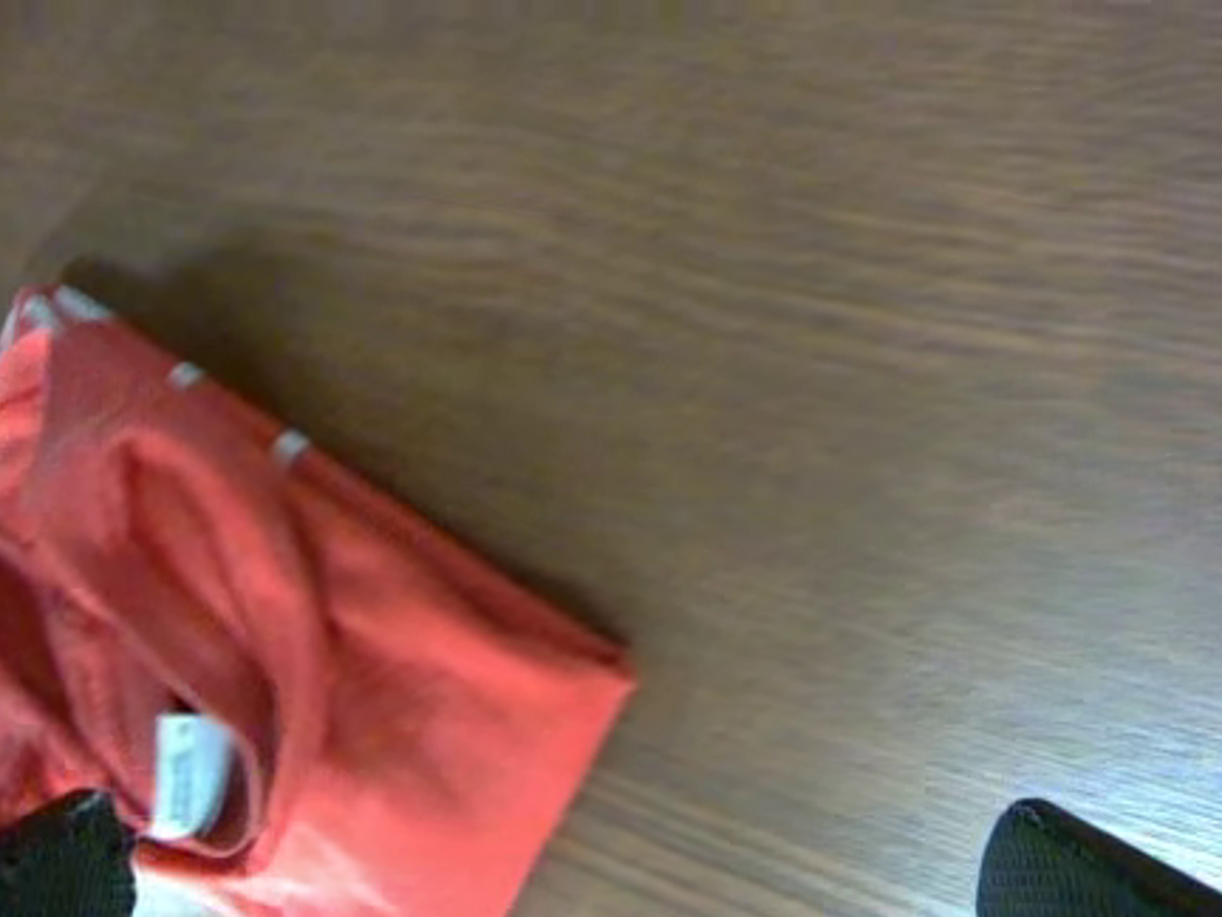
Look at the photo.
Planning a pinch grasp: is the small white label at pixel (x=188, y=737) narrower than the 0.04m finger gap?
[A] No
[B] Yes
B
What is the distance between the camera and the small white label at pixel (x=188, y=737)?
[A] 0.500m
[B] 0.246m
B
